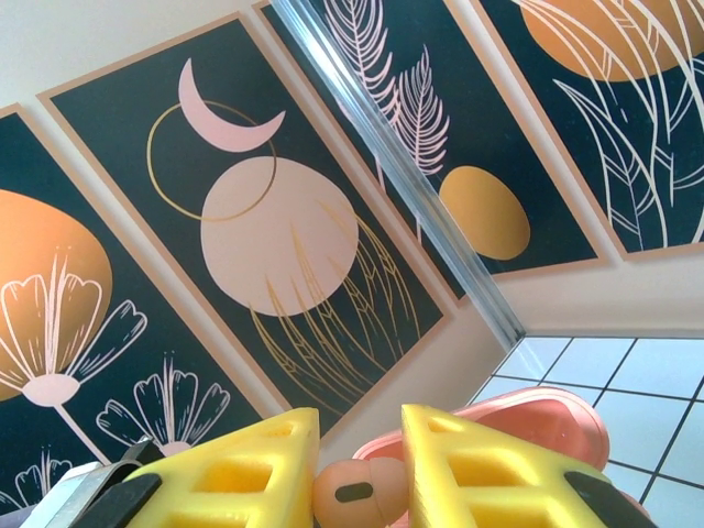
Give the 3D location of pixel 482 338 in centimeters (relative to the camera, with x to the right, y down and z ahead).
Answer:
(24.6, 13.1, 81.8)

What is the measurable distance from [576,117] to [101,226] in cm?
61.7

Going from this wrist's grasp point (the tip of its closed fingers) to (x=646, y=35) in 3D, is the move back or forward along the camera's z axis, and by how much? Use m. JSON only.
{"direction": "forward", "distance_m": 0.320}

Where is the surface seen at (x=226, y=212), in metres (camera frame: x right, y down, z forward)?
(-0.189, -0.084, 0.653)

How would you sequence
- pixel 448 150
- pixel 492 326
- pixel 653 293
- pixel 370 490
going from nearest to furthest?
1. pixel 370 490
2. pixel 653 293
3. pixel 448 150
4. pixel 492 326

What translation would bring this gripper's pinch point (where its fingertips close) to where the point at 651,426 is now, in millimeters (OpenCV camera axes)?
(321, 135, 370)

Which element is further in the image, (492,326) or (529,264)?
(492,326)

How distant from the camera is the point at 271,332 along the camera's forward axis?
0.658 metres

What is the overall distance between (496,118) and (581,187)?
0.475 ft

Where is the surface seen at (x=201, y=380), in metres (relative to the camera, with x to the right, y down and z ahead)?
(-0.210, 0.156, 0.607)

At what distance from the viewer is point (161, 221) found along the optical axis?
2.008 feet

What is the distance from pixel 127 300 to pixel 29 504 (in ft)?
0.848

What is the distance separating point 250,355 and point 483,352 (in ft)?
1.421

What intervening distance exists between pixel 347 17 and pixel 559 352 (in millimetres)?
619

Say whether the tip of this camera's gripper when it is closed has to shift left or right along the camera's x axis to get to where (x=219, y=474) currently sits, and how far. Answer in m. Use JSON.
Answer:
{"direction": "left", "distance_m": 0.024}

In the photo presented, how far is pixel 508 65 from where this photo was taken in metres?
0.531

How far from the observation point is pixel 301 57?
737mm

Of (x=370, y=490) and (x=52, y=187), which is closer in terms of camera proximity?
(x=370, y=490)

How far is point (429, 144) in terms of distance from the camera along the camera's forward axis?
2.339ft

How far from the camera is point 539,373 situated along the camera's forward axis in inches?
25.96

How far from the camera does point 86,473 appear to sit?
12.9 cm

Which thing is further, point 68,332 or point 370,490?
point 68,332

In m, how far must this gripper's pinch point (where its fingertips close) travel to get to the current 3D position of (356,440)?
0.642

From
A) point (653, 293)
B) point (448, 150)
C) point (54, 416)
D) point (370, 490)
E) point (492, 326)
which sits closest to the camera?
point (370, 490)

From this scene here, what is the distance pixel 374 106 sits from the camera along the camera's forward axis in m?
0.745

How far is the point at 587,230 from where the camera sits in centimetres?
59.1

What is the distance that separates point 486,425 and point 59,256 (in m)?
0.613
